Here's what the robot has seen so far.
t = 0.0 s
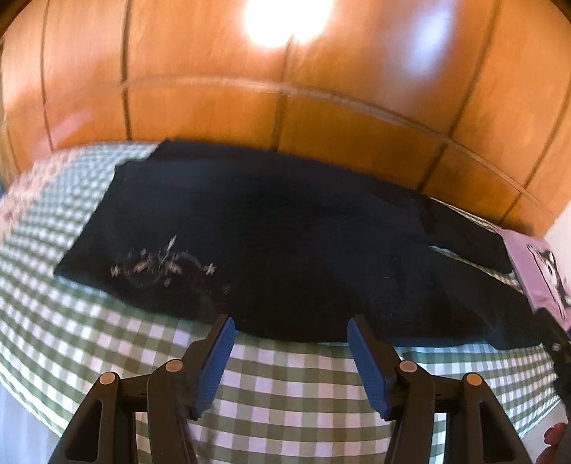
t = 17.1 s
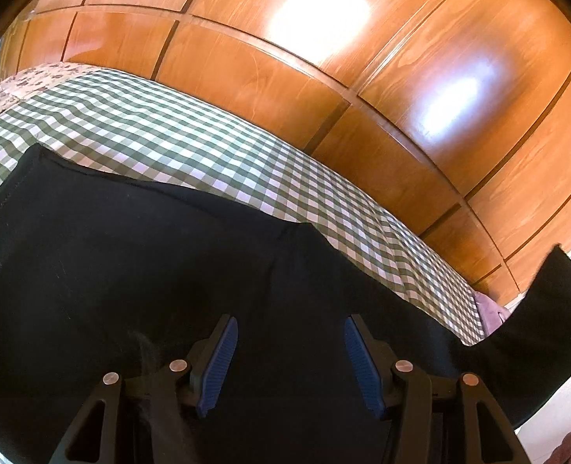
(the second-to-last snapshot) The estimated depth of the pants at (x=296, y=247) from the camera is 276 mm.
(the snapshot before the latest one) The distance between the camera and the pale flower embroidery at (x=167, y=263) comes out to 244 mm.
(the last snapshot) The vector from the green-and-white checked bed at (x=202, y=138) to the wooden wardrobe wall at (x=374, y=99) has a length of 328 mm.
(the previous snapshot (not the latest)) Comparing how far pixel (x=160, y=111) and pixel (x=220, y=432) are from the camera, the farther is pixel (x=160, y=111).
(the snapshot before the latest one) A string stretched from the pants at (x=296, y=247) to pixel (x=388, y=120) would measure 361 mm.
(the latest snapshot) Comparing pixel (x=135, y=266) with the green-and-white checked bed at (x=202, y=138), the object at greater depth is the green-and-white checked bed at (x=202, y=138).
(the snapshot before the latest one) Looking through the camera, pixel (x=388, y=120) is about 433 mm away.
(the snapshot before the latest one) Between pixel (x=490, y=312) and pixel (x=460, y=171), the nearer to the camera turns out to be pixel (x=490, y=312).
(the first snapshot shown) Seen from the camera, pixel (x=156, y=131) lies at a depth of 483 mm.
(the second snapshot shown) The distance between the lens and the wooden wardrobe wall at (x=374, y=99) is 395 mm.
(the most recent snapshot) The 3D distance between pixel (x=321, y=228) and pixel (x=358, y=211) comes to 136 mm.
